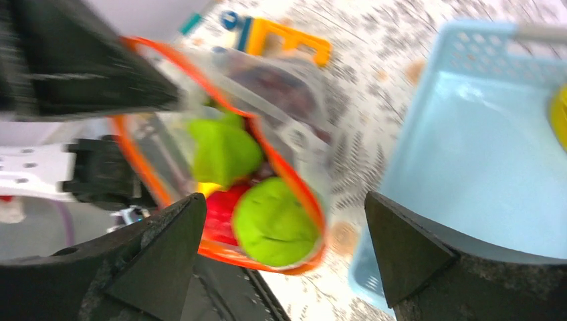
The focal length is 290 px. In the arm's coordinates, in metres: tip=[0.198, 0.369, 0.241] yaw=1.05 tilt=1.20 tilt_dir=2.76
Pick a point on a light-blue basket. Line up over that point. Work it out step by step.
Light-blue basket: at (475, 174)
Going straight down, the gripper lands at: (313, 212)
Error right in the picture ≈ 0.143 m
Error up in the picture ≈ 0.058 m
Picture right, in the arm's axes = (cos(yaw), sin(yaw)) = (cos(1.05), sin(1.05)) = (0.498, 0.867)
Picture up, in the arm's axes = (-sin(yaw), cos(yaw)) = (-0.867, 0.498)
Move = error right × picture right + error up × picture up = 0.143 × (0.498, 0.867) + 0.058 × (-0.867, 0.498) = (0.021, 0.153) m
New position = tip + move = (0.198, 0.369) + (0.021, 0.153) = (0.219, 0.522) m
Distance to move = √(0.021² + 0.153²) = 0.154 m
Lined up to begin with (within 0.02 m)? 0.154 ≥ 0.02, so no
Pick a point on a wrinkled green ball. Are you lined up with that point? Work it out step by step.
Wrinkled green ball: at (276, 233)
Going straight down, the gripper lands at: (313, 212)
Error right in the picture ≈ -0.026 m
Error up in the picture ≈ -0.014 m
Picture right, in the arm's axes = (cos(yaw), sin(yaw)) = (cos(1.05), sin(1.05)) = (0.498, 0.867)
Picture up, in the arm's axes = (-sin(yaw), cos(yaw)) = (-0.867, 0.498)
Move = error right × picture right + error up × picture up = -0.026 × (0.498, 0.867) + (-0.014) × (-0.867, 0.498) = (-0.001, -0.030) m
New position = tip + move = (0.198, 0.369) + (-0.001, -0.030) = (0.197, 0.339) m
Distance to move = √((-0.001)² + (-0.030)²) = 0.030 m
Lined up (within 0.02 m)? 0.030 ≥ 0.02, so no
